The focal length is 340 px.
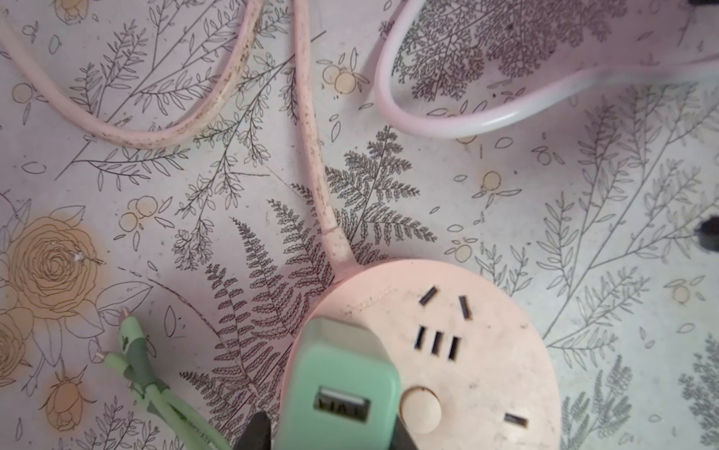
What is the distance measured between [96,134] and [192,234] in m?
0.062

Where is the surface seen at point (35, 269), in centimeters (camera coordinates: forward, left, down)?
(13.7, 14.3, 1.8)

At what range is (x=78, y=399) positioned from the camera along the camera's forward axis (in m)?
0.135

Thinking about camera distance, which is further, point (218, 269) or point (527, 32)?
point (527, 32)

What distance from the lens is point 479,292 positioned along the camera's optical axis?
0.113 m

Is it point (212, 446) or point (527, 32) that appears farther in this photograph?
point (527, 32)

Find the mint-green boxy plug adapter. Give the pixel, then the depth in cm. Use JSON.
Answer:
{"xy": [342, 389], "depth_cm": 7.5}

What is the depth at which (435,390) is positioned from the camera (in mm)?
109

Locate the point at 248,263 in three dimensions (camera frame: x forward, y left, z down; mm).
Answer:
(146, 50, 16)

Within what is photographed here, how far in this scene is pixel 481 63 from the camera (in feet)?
0.538

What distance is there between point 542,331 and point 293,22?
17.2 centimetres

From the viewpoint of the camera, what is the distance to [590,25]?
171mm

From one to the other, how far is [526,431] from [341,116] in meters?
0.131

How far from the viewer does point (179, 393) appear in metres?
0.139

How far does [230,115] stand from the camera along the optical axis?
151 mm

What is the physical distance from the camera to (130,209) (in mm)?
143

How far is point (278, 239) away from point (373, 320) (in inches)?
2.39
